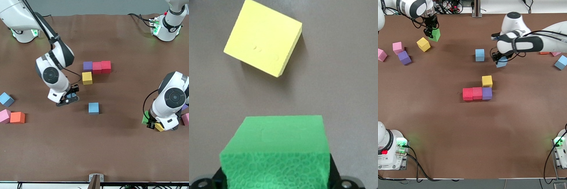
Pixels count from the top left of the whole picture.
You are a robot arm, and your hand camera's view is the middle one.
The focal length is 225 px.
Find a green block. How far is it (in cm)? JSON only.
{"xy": [276, 168], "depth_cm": 11.7}
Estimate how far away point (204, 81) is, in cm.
29.5
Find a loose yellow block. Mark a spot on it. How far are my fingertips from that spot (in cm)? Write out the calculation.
Where the fingertips would meet: pixel (280, 171), depth: about 16.4 cm
Loose yellow block: pixel (263, 37), depth: about 22.8 cm
Ahead = object depth - fingertip depth = 22.8 - 16.4 = 6.4 cm
Right of the fingertips: about -2.2 cm
Down from the fingertips: about -11.3 cm
Total distance = sqrt(ahead^2 + right^2 + down^2) = sqrt(6.4^2 + (-2.2)^2 + (-11.3)^2) = 13.2 cm
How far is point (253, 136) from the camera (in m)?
0.136
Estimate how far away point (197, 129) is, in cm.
30.3
